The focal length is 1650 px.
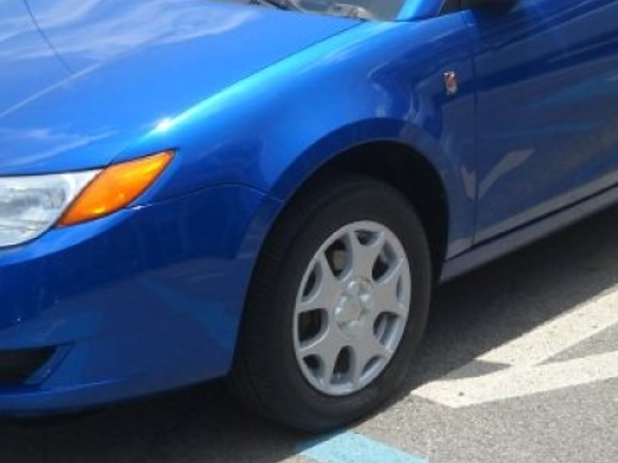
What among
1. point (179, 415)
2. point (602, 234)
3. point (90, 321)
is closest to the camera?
point (90, 321)

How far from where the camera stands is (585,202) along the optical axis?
509 cm

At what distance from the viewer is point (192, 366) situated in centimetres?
392

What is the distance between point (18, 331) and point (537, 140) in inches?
69.5

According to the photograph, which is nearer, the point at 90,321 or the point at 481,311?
the point at 90,321

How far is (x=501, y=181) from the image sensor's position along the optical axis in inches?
184

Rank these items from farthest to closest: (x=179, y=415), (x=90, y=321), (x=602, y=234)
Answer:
1. (x=602, y=234)
2. (x=179, y=415)
3. (x=90, y=321)

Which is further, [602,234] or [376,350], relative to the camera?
[602,234]

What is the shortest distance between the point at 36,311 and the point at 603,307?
85.1 inches

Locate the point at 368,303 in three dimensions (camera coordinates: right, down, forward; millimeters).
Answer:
(154, 186, 4284)

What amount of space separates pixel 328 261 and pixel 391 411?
20.2 inches

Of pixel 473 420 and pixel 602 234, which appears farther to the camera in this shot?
pixel 602 234

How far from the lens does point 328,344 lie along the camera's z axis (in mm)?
4198

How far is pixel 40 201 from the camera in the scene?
12.2 ft

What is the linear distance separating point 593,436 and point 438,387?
1.64 feet

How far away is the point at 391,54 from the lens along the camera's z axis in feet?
14.1

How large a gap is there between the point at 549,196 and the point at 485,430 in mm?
887

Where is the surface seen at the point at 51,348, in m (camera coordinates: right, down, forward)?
(-0.58, 0.27, 3.74)

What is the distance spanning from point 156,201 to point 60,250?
0.26 m

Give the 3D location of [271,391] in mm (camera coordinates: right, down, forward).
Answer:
(-92, 396, 4092)

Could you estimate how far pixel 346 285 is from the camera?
4219 mm

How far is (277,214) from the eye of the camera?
3.98 meters

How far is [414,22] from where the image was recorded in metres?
4.42
